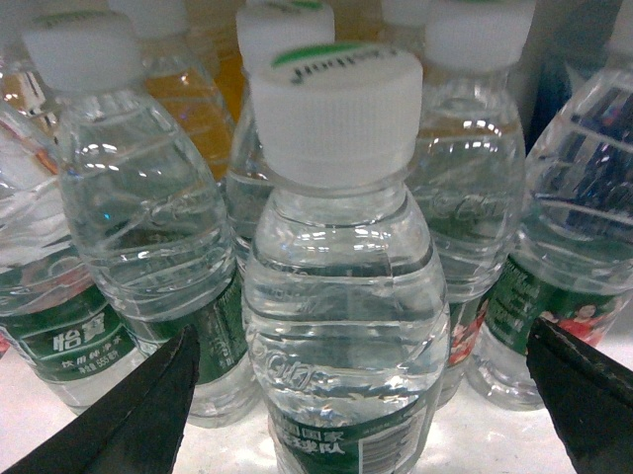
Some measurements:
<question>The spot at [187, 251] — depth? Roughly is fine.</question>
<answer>I'd say 17 centimetres.</answer>
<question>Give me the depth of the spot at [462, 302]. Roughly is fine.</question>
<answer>The camera is 18 centimetres from the spot at [462, 302].</answer>
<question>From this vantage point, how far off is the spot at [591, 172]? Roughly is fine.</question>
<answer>Its depth is about 16 centimetres.</answer>
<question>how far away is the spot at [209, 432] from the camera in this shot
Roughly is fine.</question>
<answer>It's about 25 centimetres away.</answer>
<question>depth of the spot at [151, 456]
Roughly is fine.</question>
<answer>About 8 centimetres from the camera.</answer>
